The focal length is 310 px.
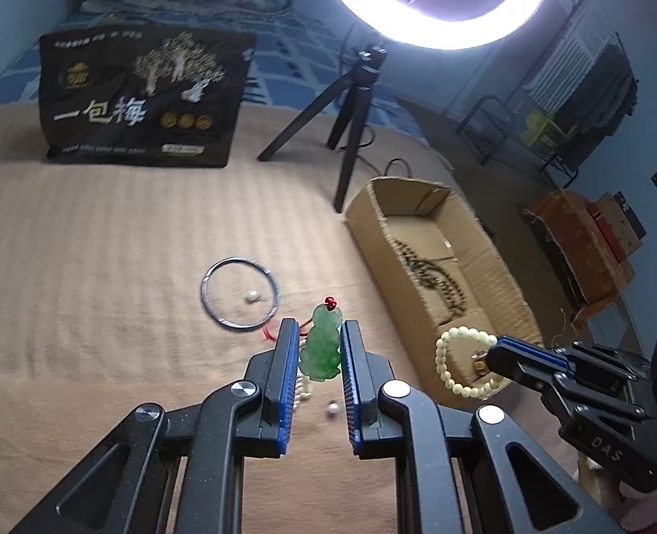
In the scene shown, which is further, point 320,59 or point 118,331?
point 320,59

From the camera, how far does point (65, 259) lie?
20.6 centimetres

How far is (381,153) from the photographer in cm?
51.3

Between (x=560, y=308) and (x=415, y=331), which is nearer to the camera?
(x=415, y=331)

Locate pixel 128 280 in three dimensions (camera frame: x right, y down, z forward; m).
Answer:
(-0.170, 0.014, 0.229)

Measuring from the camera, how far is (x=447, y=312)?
1.184ft

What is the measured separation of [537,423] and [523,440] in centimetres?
41.6

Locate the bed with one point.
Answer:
(77, 254)

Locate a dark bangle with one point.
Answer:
(240, 293)

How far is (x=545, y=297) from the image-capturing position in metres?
1.182

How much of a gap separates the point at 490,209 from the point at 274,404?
1.565m

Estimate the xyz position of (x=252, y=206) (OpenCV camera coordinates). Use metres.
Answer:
(-0.083, -0.067, 0.332)

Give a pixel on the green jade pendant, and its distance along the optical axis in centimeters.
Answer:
[322, 348], 11.9 centimeters

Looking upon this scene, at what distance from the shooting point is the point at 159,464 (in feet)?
0.186

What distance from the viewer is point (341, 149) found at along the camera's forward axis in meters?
0.473

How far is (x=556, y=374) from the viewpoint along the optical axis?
13.1 centimetres

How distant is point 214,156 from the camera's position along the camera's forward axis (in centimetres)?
32.8

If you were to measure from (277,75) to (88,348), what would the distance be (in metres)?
0.620

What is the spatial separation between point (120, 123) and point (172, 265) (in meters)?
0.173

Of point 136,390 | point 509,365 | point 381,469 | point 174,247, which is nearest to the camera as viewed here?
point 509,365
